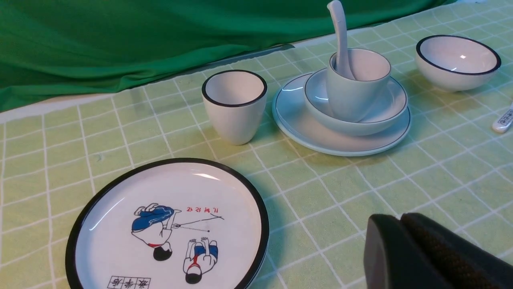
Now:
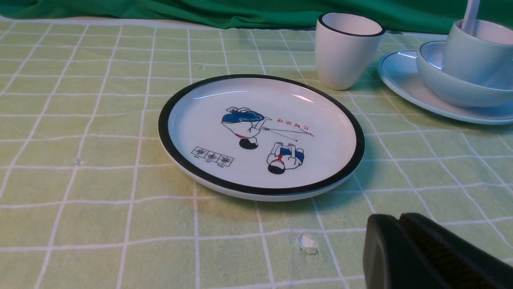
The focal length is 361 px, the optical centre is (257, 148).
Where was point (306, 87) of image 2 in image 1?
[205, 163]
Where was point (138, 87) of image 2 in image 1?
[39, 209]
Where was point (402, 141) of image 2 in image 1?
[305, 193]
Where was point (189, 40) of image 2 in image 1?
[82, 122]
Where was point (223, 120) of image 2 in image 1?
[133, 229]
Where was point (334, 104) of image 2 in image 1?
[234, 176]
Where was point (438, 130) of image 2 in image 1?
[336, 168]
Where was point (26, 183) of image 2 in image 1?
out of view
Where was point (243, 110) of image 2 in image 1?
[151, 208]
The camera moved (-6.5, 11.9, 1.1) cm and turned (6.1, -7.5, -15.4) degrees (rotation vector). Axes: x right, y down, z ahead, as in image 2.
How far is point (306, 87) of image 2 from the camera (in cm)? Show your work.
In image 1: (205, 163)
Lens distortion: small
With the camera's turn undone = (205, 163) rotated by (-6.1, 7.5, 15.4) degrees = (245, 193)
Shift in y = 193 - 87 = 106 px
Pixels from centre = 193 - 148 = 45 px
Depth = (focal length · move down - pixels from centre · move ahead) / shift = (361 · 11.9 - 45 · 1.1) / 106 = (4295.9 - 49.5) / 106 = 4246.4 / 106 = 40.1 cm
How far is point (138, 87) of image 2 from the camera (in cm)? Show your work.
In image 1: (39, 209)
Lens distortion: small
With the camera's turn undone = (39, 209) rotated by (-6.1, 7.5, 15.4) degrees = (83, 192)
Shift in y = 192 - 87 = 105 px
Pixels from centre = 192 - 148 = 44 px
Depth = (focal length · move down - pixels from centre · move ahead) / shift = (361 · 11.9 - 44 · 1.1) / 105 = (4295.9 - 48.4) / 105 = 4247.5 / 105 = 40.5 cm
